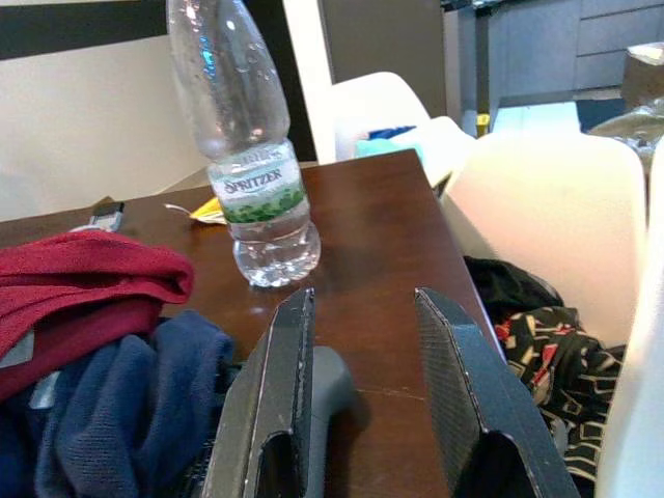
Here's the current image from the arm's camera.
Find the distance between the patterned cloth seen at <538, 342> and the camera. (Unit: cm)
49.0 cm

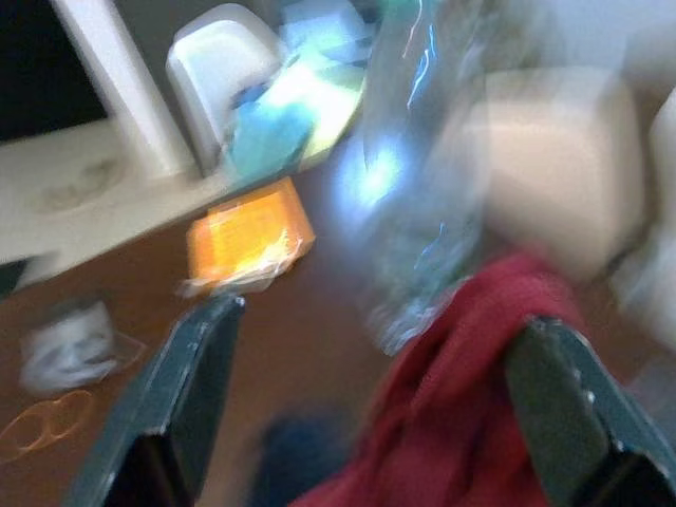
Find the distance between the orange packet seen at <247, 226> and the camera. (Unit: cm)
56.1 cm

